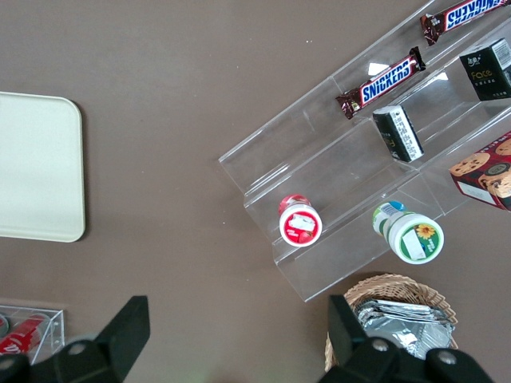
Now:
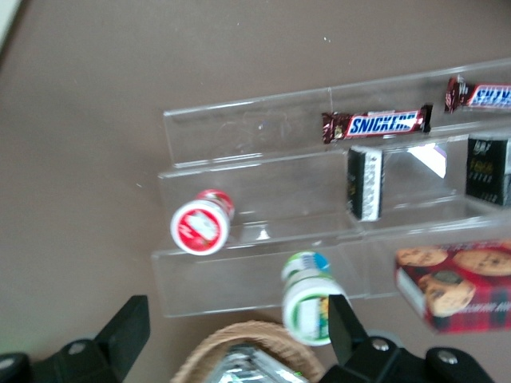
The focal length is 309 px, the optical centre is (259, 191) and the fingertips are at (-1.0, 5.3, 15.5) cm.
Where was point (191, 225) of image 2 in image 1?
[294, 226]
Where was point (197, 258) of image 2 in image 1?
[308, 248]
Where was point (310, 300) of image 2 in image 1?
[408, 232]
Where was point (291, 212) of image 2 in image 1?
[353, 183]
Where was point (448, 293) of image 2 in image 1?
[504, 178]
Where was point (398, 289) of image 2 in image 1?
[466, 195]
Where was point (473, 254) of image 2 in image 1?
[509, 141]
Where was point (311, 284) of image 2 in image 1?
[402, 222]
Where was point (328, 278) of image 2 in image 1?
[410, 213]
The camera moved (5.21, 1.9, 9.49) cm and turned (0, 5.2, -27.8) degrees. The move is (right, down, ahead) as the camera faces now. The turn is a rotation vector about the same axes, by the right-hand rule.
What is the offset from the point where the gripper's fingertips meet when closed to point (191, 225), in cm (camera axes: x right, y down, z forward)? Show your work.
In image 1: (294, 226)
Lens distortion: small
With the camera's turn undone = (294, 226) rotated by (0, -5.2, 27.8) degrees = (247, 231)
Parallax in x = 247 - 191 = 56 px
Pixels from centre = 247 - 259 = -12 px
Depth = (focal length * move right - pixels from centre * move ahead) / parallax = (309 * 5.21 - (-12) * 9.49) / 56 = (1609.89 - (-113.88)) / 56 = 1723.77 / 56 = 30.8 cm
Right of the camera = (x - centre x) * depth / focal length = (191 - 259) * 30.8 / 309 = -6.8 cm
Down from the camera = (y - centre y) * depth / focal length = (225 - 191) * 30.8 / 309 = 3.4 cm
Offset = (right, down, depth) - fingertips = (-6.8, 3.4, 30.8) - (-1.0, 5.3, 15.5) = (-5.8, -1.9, 15.3) cm
Between the fingers? no
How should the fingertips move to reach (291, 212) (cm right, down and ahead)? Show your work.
In image 1: (353, 183)
Lens distortion: small
With the camera's turn undone = (353, 183) rotated by (0, -5.2, 27.8) degrees = (317, 220)
Parallax in x = 317 - 291 = 26 px
Pixels from centre = 317 - 259 = 58 px
Depth = (focal length * move right - pixels from centre * move ahead) / parallax = (309 * 5.21 - 58 * 9.49) / 26 = (1609.89 - 550.42) / 26 = 1059.47 / 26 = 40.7 cm
Right of the camera = (x - centre x) * depth / focal length = (291 - 259) * 40.7 / 309 = 4.2 cm
Down from the camera = (y - centre y) * depth / focal length = (212 - 191) * 40.7 / 309 = 2.8 cm
Offset = (right, down, depth) - fingertips = (4.2, 2.8, 40.7) - (-1.0, 5.3, 15.5) = (5.2, -2.5, 25.2) cm
Between the fingers? no
